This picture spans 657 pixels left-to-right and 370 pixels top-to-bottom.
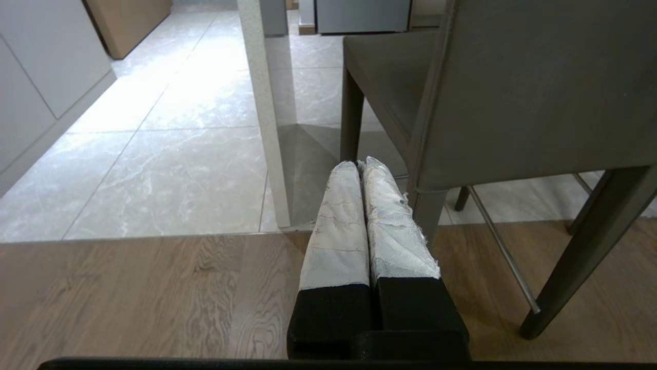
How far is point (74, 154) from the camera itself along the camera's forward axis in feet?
4.270

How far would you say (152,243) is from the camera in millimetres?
985

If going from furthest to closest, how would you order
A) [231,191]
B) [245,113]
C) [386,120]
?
[245,113] → [231,191] → [386,120]

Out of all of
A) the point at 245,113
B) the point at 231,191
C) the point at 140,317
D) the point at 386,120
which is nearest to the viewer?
the point at 386,120

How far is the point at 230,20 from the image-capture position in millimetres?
2432

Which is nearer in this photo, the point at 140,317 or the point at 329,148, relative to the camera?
the point at 140,317

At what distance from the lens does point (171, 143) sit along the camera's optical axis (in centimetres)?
134.8

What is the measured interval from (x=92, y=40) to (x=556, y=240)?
2.127m

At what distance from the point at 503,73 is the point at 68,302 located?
1.075 metres

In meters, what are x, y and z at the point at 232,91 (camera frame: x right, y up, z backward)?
(-0.481, 0.484, -1.659)

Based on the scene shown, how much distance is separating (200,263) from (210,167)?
0.425 meters

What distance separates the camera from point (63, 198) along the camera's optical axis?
112.7cm

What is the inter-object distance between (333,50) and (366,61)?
62.30 inches

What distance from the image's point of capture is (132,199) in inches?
44.05

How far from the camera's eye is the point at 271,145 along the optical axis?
2.668 feet

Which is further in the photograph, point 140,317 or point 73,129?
point 73,129

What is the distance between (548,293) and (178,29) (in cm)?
259.7

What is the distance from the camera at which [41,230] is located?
1025 millimetres

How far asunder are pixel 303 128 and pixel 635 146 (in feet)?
3.769

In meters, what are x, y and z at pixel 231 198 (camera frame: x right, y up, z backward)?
(-0.326, -0.031, -1.120)

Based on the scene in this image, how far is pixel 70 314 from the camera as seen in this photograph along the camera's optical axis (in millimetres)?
833

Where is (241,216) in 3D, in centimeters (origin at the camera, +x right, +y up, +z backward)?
(-27.8, -8.5, -106.2)
